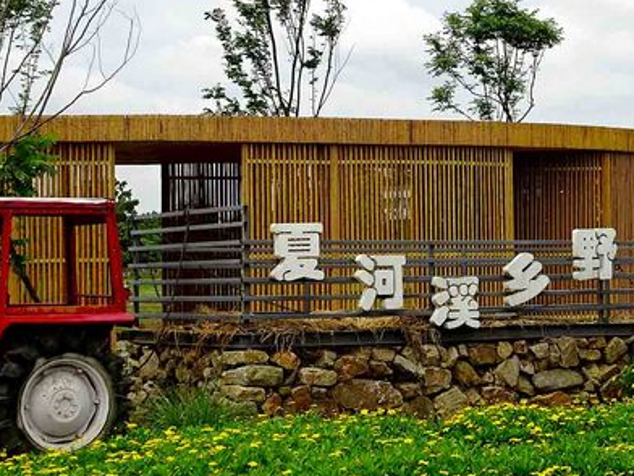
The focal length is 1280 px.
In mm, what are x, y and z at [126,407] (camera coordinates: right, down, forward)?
(-1388, 1235, 9653)

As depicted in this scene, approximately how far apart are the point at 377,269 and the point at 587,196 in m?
5.59

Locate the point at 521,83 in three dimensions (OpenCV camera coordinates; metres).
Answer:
(6.03, -4.55, 37.33)

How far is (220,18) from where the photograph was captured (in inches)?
1411

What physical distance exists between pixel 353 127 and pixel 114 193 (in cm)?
321

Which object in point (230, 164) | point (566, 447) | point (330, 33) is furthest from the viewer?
point (330, 33)

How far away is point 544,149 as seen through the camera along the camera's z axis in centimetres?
1627

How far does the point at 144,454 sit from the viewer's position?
823cm

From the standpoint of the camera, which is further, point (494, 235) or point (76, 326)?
point (494, 235)

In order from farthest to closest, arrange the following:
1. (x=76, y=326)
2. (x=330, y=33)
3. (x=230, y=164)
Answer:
(x=330, y=33) > (x=230, y=164) > (x=76, y=326)

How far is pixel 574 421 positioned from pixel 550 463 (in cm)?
157

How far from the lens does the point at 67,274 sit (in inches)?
392

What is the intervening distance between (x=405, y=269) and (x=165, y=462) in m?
6.42

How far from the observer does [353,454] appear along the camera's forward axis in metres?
7.83

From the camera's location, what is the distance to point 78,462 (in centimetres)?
804

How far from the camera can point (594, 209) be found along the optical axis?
16876 mm

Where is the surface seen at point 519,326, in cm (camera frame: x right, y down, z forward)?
(205, 89, 1290)

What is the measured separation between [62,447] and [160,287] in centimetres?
493

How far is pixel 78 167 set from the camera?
52.3ft

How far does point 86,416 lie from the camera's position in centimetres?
938

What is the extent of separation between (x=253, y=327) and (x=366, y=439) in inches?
145

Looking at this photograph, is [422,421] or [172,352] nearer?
[422,421]
